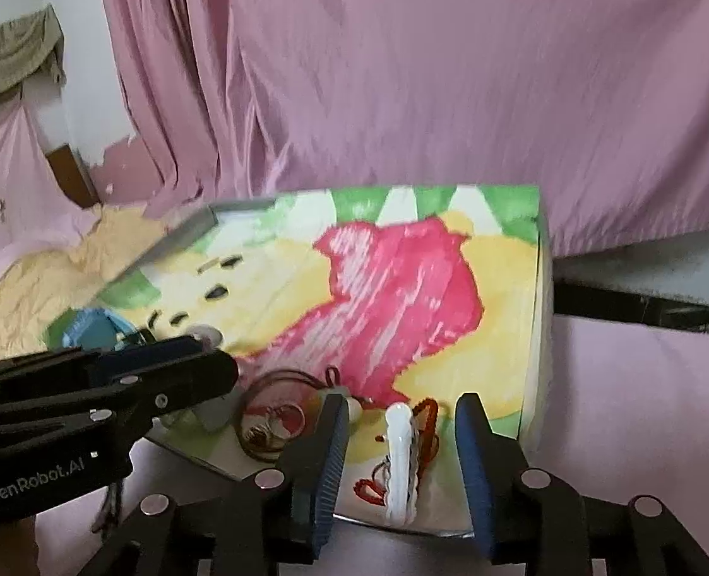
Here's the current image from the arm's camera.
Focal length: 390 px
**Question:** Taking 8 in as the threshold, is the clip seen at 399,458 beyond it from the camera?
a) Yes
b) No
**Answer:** b

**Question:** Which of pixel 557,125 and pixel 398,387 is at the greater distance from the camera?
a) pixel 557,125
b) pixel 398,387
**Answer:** a

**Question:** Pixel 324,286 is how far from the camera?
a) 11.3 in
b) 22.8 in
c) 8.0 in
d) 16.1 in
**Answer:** a

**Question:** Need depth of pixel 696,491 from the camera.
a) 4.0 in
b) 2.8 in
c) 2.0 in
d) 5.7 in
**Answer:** a

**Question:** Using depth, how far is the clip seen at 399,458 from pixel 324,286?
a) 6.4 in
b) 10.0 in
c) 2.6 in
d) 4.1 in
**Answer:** a

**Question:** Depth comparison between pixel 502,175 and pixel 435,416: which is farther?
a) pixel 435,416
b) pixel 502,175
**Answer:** b

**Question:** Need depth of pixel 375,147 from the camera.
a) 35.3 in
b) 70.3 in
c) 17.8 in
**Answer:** a

